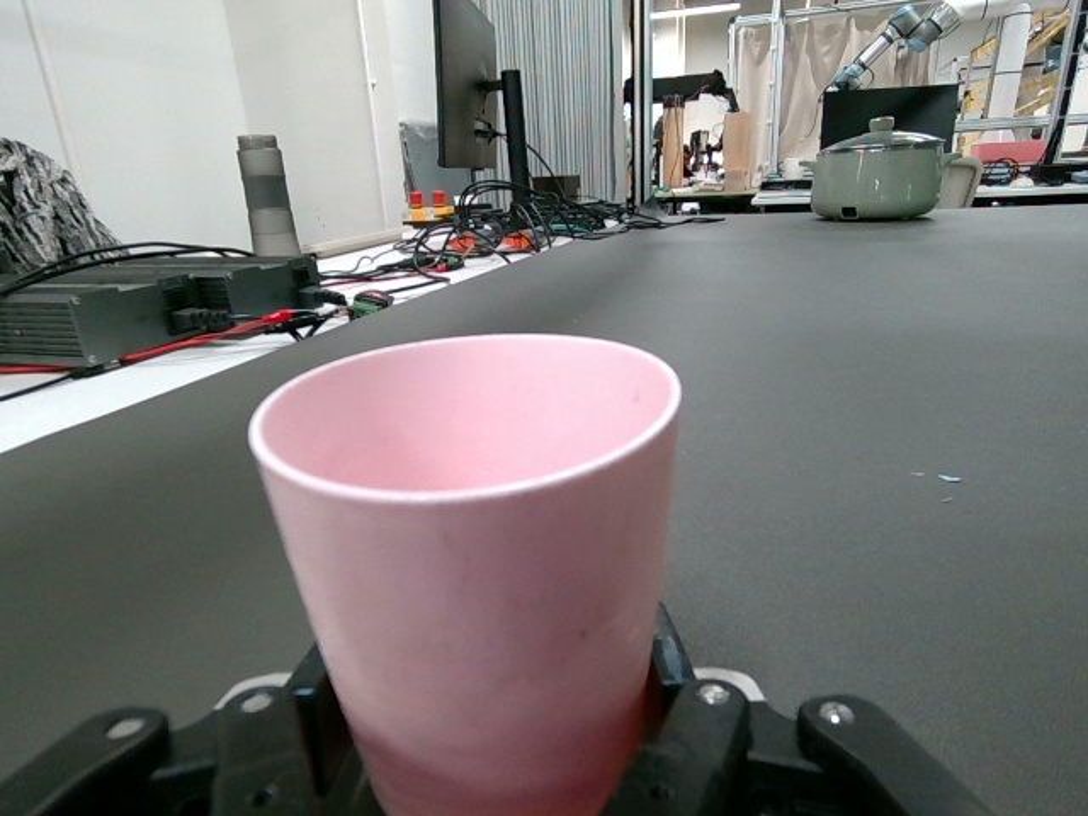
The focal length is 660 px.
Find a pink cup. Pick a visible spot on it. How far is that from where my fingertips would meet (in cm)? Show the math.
Where the fingertips would meet: pixel (508, 664), depth ≈ 16.4 cm
Pink cup: pixel (515, 585), depth ≈ 9.1 cm
Forward = object depth − fingertip depth = 9.1 − 16.4 = -7.3 cm
Right of the fingertips ≈ 0.6 cm
Down from the fingertips ≈ -3.9 cm
Straight-line distance = √(forward² + right² + down²) = √((-7.3)² + 0.6² + (-3.9)²) = 8.3 cm
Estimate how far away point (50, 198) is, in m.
1.37
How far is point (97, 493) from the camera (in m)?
0.28
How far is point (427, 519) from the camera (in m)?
0.09
